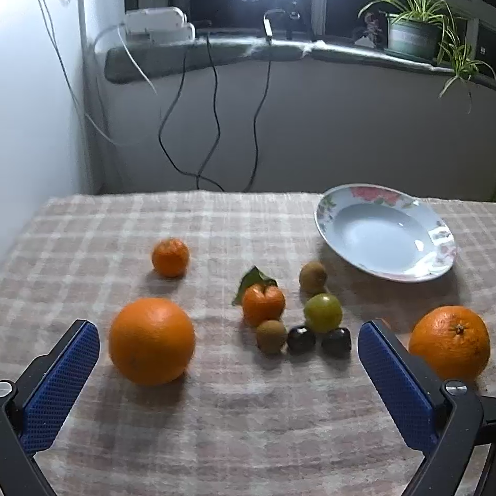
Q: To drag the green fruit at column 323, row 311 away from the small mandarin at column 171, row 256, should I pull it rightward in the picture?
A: yes
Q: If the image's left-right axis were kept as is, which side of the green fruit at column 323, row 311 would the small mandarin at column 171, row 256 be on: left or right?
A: left
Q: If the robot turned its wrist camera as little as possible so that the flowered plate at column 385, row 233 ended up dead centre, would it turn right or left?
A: right
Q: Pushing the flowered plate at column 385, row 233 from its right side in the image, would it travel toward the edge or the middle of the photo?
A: the middle
